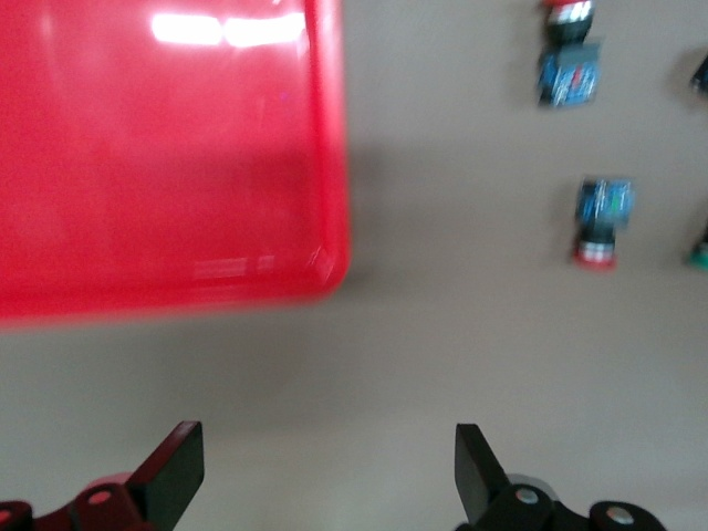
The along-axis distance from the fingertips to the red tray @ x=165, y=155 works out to 18 cm.
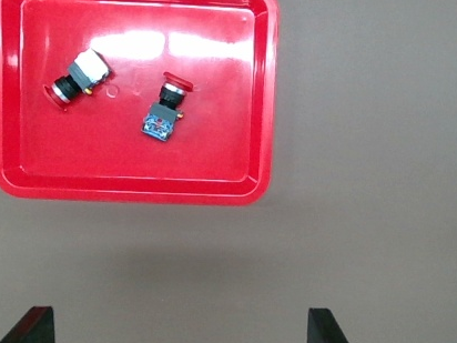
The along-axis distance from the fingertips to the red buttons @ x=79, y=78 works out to 35 cm.
